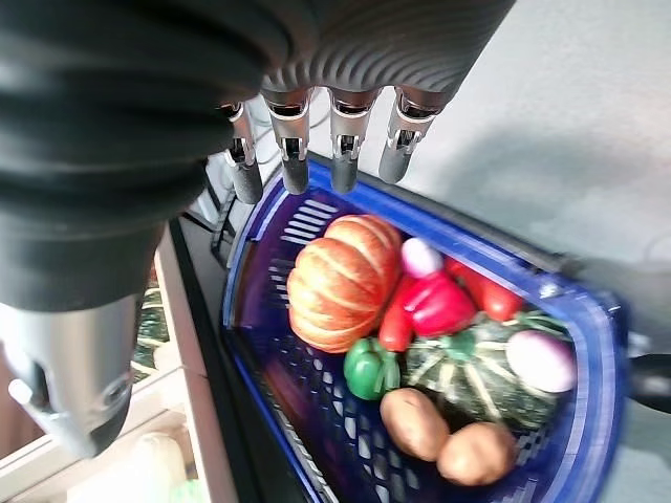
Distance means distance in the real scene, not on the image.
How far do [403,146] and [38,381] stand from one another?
0.152 m

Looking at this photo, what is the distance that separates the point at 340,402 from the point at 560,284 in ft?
1.102

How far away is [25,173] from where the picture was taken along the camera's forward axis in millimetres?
45

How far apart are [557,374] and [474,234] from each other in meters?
0.207

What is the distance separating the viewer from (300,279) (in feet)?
1.622

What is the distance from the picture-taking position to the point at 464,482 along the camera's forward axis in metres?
0.392

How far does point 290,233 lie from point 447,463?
15.35 inches

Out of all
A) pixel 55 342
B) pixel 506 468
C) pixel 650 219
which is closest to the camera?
pixel 55 342

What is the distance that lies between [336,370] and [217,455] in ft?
0.729

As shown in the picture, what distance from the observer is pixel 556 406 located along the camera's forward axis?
393mm

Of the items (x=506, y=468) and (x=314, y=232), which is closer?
(x=506, y=468)

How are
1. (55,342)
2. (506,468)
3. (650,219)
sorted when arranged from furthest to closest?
(650,219) > (506,468) > (55,342)

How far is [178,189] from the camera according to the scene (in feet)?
0.204

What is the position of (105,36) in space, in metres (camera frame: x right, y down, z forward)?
(-0.026, -0.028, 0.040)

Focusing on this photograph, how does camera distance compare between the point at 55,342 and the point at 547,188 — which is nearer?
the point at 55,342

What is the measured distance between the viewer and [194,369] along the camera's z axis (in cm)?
44.5

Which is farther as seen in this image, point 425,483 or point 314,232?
point 314,232

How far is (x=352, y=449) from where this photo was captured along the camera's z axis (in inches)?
16.77

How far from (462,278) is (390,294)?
10.6 centimetres

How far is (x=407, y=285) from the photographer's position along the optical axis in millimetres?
508

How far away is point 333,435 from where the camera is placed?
0.432 meters

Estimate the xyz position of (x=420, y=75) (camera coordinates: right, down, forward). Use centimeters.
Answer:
(2.8, -5.2, 9.1)

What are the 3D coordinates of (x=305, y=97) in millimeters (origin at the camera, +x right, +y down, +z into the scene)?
(-5, -61, 120)
